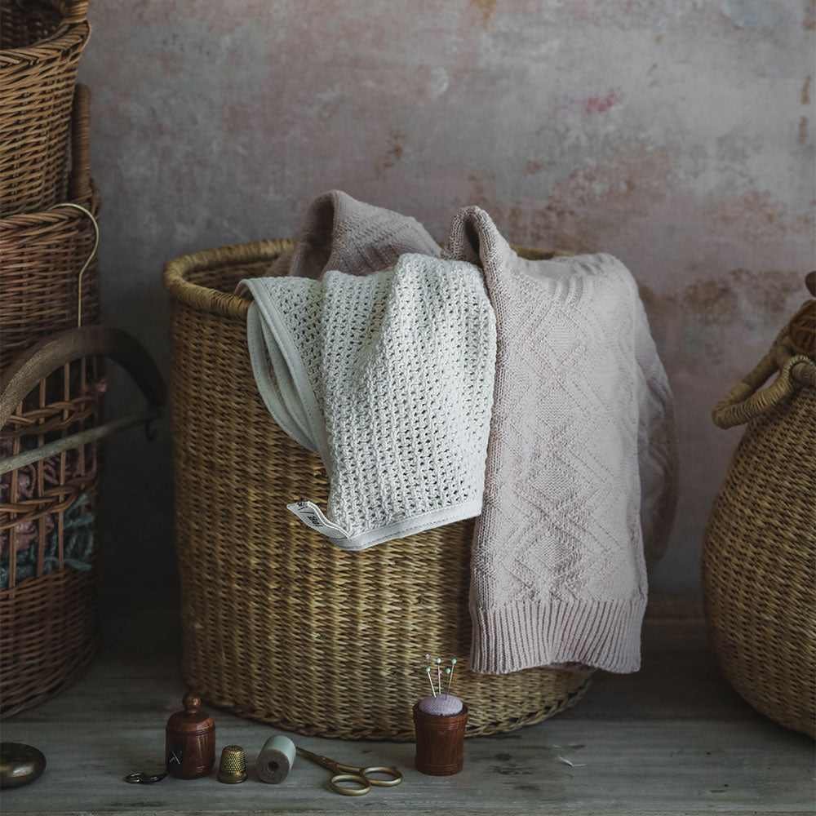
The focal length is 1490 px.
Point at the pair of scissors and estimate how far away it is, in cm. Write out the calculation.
Location: (352, 775)
Opposite edges: (298, 752), (397, 784)
Size in the image = √((397 − 298)² + (784 − 752)²) = 104 px
Actual size ≈ 6.4 cm
Depth = focal length × actual size / size in the image = 1490 × 6.4 / 104 = 91.7 cm
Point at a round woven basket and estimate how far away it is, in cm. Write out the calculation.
Location: (286, 571)
Opposite edges: (164, 277), (413, 734)
Size in the image = √((413 − 164)² + (734 − 277)²) = 520 px
Actual size ≈ 33.5 cm
Depth = focal length × actual size / size in the image = 1490 × 33.5 / 520 = 96.0 cm
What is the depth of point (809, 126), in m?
1.163
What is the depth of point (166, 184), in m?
1.166
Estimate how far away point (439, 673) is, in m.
0.939
